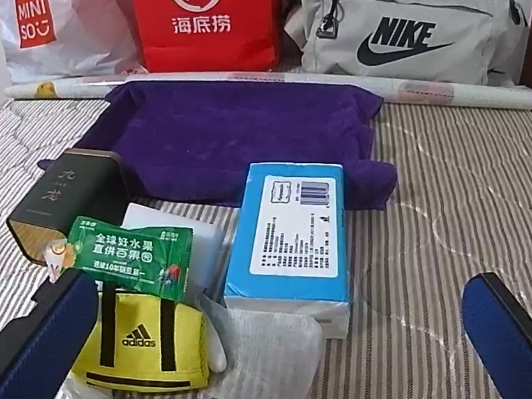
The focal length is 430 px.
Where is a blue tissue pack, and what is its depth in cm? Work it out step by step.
Location: (289, 262)
Endpoints: (233, 246), (345, 252)
Apparent span = sqrt((345 - 233)^2 + (252 - 246)^2) = 112 px
True span ≈ 8.7 cm
Depth = focal length * true span / apparent span = 430 * 8.7 / 112 = 33.4 cm
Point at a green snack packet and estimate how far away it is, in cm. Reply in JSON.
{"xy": [150, 259], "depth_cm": 31.4}
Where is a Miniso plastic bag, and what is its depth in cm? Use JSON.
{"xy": [64, 26], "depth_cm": 60.0}
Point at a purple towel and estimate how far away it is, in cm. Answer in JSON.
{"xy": [188, 139], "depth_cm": 54.4}
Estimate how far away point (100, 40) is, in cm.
64.4
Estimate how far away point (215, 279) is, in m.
0.336
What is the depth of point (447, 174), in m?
0.481
